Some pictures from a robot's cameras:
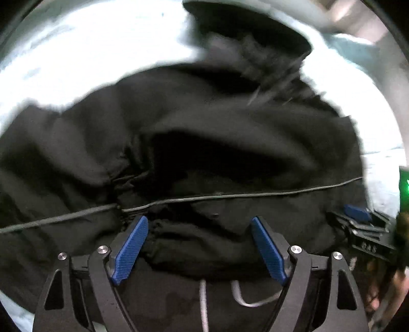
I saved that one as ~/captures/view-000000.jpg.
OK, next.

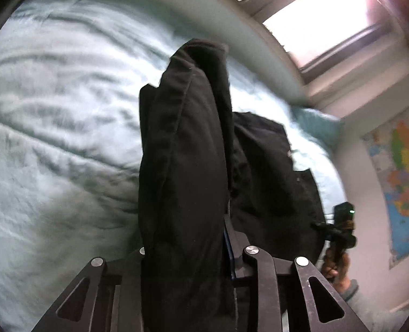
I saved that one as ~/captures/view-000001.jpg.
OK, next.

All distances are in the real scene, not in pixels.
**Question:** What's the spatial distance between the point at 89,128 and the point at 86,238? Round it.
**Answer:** 17 cm

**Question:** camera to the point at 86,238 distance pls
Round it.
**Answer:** 16 cm

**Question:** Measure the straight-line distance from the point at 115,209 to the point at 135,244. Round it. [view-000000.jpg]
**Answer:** 6 cm

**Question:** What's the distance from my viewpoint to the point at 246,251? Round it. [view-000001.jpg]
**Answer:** 8 cm

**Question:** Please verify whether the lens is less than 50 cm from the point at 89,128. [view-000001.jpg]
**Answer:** Yes

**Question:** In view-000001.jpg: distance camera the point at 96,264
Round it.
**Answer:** 6 cm

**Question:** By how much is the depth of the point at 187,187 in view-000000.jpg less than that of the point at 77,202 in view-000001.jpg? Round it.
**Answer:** 3 cm

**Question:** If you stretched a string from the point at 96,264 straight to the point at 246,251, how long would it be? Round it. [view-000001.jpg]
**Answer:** 8 cm

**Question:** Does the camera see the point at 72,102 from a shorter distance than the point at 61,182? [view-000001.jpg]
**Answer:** No

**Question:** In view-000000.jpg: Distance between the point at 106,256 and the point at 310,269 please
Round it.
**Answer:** 11 cm

